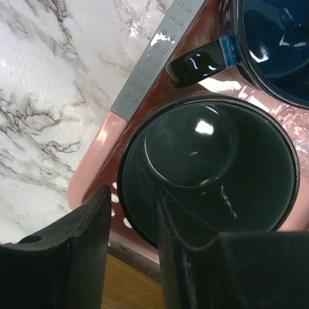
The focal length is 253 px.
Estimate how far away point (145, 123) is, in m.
0.118
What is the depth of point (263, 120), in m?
0.121
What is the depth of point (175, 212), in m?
0.096
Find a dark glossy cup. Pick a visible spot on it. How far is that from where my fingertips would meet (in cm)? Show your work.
Where the fingertips would meet: at (132, 189), depth ≈ 14.9 cm
Dark glossy cup: at (208, 167), depth ≈ 19.0 cm
Ahead = object depth - fingertip depth = 19.0 - 14.9 = 4.1 cm
Right of the fingertips ≈ 5.6 cm
Down from the fingertips ≈ -1.1 cm
Distance = √(ahead² + right² + down²) = √(4.1² + 5.6² + (-1.1)²) = 7.0 cm
